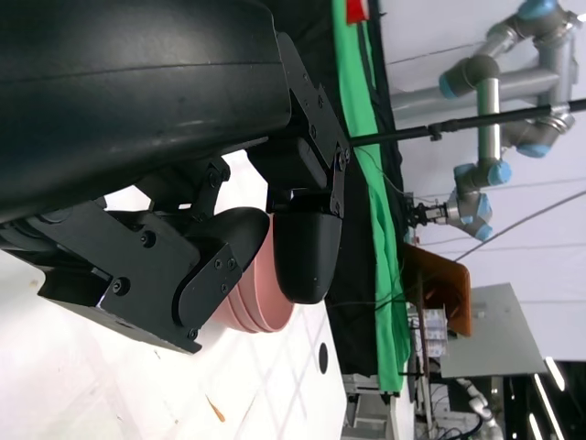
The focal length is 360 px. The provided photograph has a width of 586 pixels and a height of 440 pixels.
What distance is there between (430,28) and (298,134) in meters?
2.45

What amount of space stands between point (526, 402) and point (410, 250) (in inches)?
132.08

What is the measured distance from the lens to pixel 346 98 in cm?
86.4

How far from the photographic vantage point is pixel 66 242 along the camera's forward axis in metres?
0.07

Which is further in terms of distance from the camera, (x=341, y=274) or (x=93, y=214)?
(x=341, y=274)

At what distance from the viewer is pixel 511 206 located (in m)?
2.35

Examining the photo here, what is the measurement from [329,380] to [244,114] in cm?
72.6

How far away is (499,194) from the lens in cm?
234.6

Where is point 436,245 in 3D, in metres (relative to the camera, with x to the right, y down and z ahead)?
(0.837, 0.152, 2.191)

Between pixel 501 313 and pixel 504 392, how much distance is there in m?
2.56

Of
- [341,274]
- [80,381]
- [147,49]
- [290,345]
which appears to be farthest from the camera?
[341,274]

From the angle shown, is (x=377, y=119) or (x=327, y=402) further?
(x=377, y=119)

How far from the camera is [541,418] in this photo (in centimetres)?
346.1

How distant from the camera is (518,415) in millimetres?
3524

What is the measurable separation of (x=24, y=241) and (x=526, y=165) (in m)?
2.66

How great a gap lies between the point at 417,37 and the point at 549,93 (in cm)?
91.3

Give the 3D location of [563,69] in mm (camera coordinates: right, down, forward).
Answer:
(1607, -912, 2173)

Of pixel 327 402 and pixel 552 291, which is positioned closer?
pixel 327 402

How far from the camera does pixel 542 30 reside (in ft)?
6.72

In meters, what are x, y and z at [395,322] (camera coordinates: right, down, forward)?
(0.290, 0.305, 1.082)

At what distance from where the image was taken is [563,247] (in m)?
2.34

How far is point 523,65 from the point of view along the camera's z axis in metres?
2.29

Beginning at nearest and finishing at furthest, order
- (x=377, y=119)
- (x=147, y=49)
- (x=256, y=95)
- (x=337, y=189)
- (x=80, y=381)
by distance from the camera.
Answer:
(x=147, y=49) < (x=256, y=95) < (x=337, y=189) < (x=80, y=381) < (x=377, y=119)
